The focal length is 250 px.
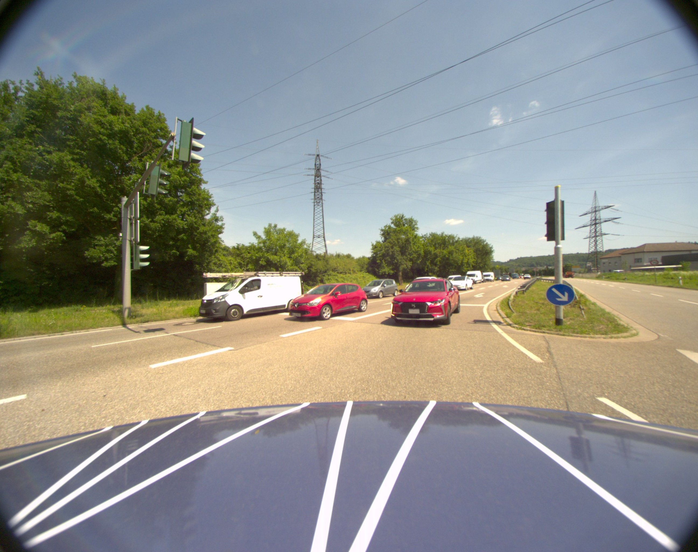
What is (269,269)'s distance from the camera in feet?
87.9

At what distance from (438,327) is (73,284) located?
24.0m

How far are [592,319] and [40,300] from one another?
28.2 m

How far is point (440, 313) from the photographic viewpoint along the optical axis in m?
7.96

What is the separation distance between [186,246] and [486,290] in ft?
89.0

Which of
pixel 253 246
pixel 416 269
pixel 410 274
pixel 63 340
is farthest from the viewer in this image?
pixel 410 274

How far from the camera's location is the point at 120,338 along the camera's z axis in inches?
331

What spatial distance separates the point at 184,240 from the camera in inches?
712

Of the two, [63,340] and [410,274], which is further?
[410,274]

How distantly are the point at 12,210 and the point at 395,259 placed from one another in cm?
3111

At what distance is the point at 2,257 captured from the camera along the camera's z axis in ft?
49.7

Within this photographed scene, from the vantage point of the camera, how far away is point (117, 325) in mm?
10187

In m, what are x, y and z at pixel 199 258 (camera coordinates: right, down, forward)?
(-11.82, -1.58, 19.27)

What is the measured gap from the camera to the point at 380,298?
20728 millimetres

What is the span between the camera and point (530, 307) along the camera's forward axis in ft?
36.0

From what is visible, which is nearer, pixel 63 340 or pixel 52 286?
pixel 63 340

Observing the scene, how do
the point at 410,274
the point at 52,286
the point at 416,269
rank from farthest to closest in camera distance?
1. the point at 410,274
2. the point at 416,269
3. the point at 52,286

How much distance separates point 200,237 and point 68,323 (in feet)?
31.1

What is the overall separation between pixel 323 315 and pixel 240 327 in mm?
3263

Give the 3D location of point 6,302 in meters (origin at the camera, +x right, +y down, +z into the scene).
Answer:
(-19.46, 1.31, 13.85)

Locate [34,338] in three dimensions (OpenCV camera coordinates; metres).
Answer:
(-10.84, 2.06, 8.42)

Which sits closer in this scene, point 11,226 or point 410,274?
point 11,226

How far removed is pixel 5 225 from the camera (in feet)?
37.9
